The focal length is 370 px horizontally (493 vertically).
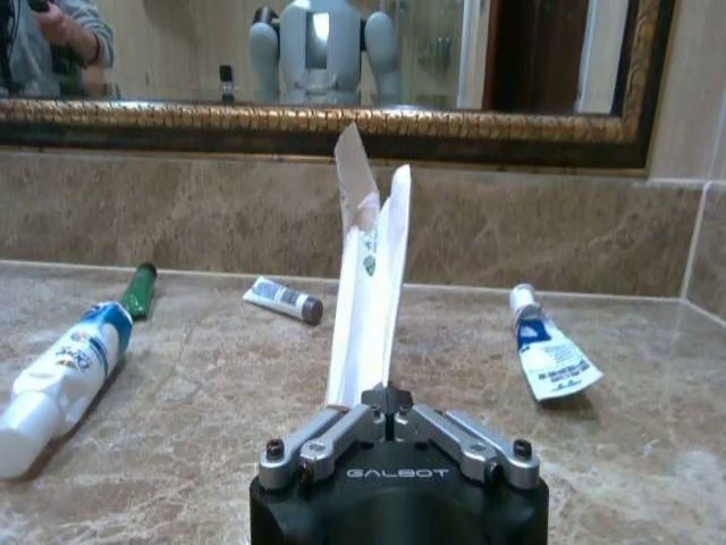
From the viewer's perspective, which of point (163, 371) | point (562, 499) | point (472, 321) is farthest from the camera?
point (472, 321)

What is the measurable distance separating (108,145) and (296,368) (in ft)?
1.320

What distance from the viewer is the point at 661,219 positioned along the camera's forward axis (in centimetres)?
49.2

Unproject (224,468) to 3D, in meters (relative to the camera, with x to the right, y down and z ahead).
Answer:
(-0.090, 0.090, 0.236)

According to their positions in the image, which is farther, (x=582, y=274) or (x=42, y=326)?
(x=582, y=274)

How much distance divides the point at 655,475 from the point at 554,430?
0.198 ft

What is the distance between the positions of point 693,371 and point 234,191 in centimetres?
54.7

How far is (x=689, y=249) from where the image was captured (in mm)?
497

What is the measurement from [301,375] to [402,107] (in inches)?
11.54

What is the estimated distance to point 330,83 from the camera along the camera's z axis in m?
0.495

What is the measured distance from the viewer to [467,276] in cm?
52.2

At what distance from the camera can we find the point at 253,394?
0.302m

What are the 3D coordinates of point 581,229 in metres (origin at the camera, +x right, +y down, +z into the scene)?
(0.294, -0.052, 0.501)

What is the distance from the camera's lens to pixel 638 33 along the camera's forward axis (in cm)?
44.1

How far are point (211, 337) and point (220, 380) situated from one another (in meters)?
0.074

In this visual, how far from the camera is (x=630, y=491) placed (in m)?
0.228

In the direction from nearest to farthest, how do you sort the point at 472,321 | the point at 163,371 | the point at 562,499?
the point at 562,499 < the point at 163,371 < the point at 472,321

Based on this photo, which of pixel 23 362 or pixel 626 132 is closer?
pixel 23 362

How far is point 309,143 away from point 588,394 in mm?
384

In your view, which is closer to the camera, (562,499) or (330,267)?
(562,499)

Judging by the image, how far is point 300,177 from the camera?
50.9 centimetres

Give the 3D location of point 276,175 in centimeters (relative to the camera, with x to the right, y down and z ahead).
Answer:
(-12.2, -10.9, 51.1)

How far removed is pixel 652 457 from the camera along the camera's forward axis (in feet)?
0.832
